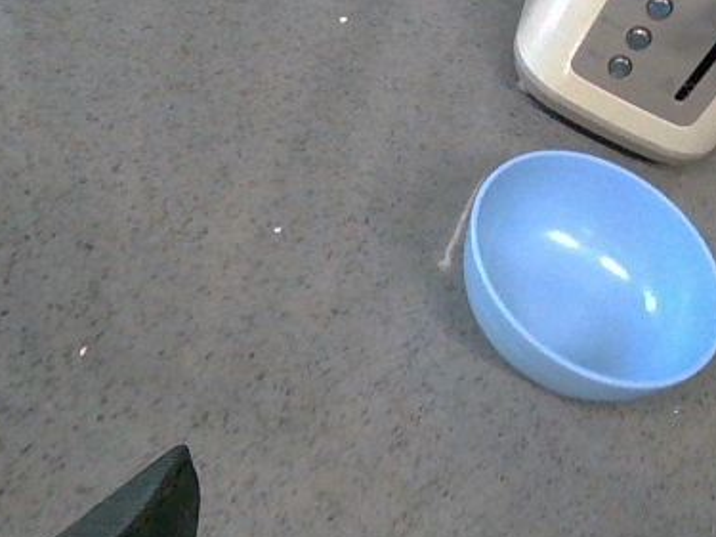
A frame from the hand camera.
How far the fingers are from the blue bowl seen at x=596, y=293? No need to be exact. 32cm
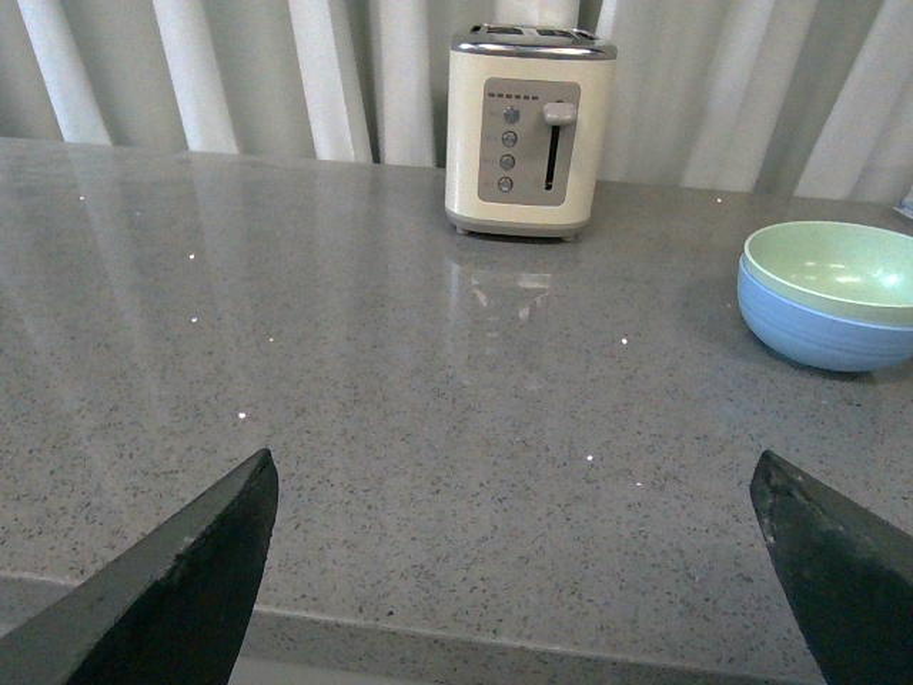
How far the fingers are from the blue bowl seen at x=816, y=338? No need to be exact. 34cm
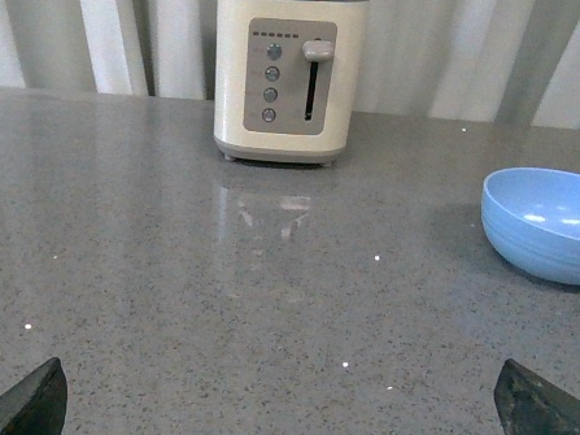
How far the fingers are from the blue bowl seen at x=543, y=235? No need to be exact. 33cm
